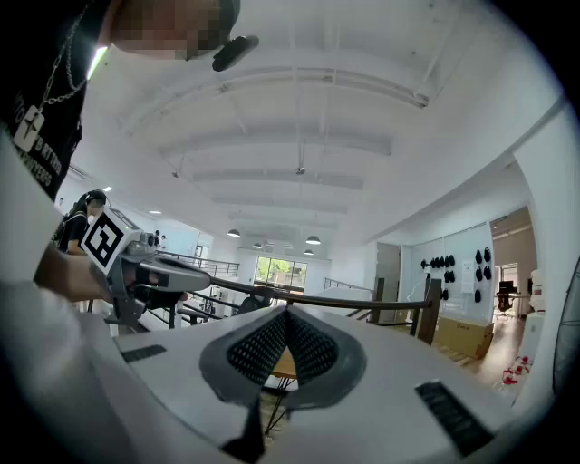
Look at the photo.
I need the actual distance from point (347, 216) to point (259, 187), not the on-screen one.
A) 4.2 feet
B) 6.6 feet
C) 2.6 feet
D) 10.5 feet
D) 10.5 feet

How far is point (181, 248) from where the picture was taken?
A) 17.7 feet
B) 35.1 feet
A) 17.7 feet

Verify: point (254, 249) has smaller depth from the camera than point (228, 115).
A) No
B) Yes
A) No

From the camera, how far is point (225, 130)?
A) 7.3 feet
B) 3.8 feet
A) 7.3 feet

